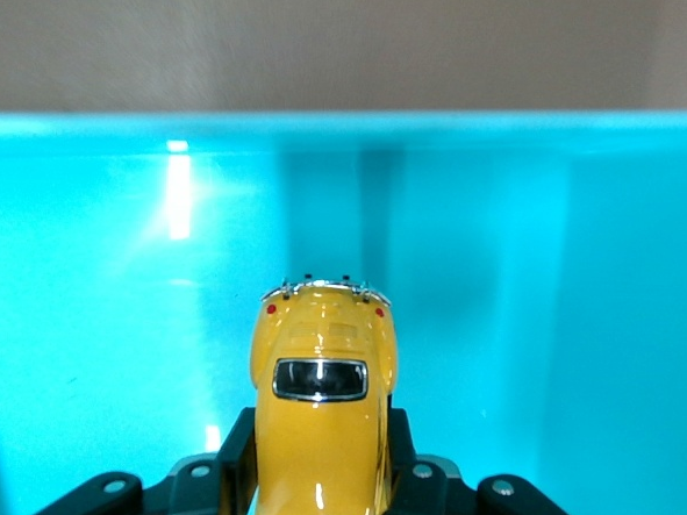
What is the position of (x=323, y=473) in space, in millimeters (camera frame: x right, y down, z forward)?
(-6, 62, 128)

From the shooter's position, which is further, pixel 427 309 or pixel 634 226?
pixel 427 309

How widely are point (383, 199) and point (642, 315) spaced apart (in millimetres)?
125

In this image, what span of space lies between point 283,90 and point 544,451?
249mm

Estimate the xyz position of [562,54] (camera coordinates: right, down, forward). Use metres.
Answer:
(0.104, -0.096, 0.211)

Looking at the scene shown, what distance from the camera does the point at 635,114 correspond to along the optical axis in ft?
0.74

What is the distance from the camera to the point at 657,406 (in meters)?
0.19

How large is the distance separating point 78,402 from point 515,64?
0.26 m

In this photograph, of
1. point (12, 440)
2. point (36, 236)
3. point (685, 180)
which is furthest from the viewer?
point (12, 440)

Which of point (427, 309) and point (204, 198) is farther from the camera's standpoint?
point (427, 309)

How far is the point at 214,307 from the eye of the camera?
0.21 meters

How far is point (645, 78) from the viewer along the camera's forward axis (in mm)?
221

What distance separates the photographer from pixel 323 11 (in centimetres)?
19.1

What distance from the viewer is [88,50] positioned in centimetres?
18.1

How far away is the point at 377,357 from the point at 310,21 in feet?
0.47

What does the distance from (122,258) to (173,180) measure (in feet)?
0.14

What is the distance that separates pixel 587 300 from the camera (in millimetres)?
221

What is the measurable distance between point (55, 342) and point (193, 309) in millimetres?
63

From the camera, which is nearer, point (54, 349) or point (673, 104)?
point (54, 349)

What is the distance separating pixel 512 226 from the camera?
0.733 feet

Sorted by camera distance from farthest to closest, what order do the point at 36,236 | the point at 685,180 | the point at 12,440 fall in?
the point at 12,440
the point at 36,236
the point at 685,180

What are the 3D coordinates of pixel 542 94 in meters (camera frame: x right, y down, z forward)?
(0.095, -0.078, 0.213)

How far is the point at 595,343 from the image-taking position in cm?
22.1
